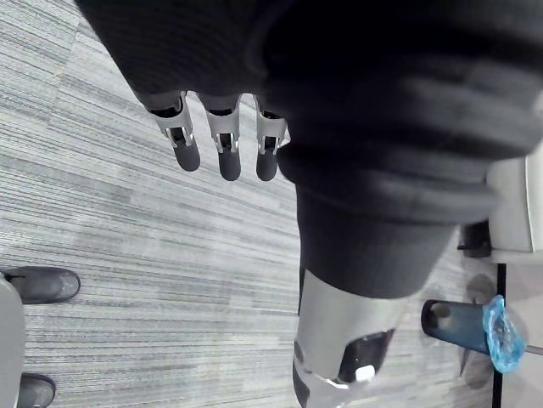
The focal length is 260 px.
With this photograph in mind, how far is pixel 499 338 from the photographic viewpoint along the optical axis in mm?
1051

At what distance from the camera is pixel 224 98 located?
10.5 centimetres

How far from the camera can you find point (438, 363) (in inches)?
52.16

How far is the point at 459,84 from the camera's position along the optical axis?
0.149ft

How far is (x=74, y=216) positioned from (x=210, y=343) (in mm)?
416

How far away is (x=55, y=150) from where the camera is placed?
19.11 inches

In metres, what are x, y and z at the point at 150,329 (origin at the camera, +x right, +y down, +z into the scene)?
(-0.283, 0.258, 0.563)

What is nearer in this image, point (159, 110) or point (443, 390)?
point (159, 110)

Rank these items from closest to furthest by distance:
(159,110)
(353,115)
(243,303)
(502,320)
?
(353,115), (159,110), (243,303), (502,320)

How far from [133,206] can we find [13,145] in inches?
8.66

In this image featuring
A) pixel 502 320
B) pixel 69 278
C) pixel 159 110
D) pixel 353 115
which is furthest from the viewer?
pixel 502 320

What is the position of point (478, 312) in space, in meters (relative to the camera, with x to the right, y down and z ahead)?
(0.836, 0.418, 1.068)

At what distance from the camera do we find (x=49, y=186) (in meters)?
0.478

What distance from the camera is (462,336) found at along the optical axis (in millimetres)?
1109

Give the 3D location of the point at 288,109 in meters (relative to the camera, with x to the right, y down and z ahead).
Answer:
(0.002, -0.025, 0.062)

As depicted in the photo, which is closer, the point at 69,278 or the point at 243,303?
the point at 69,278

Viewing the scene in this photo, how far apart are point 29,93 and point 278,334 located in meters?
0.794

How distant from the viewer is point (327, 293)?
7.2 cm

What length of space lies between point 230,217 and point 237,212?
0.024m

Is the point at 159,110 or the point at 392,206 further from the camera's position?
the point at 159,110

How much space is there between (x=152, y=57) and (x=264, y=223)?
0.672 meters

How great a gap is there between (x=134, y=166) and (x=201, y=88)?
55.8cm

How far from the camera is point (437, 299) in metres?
1.277
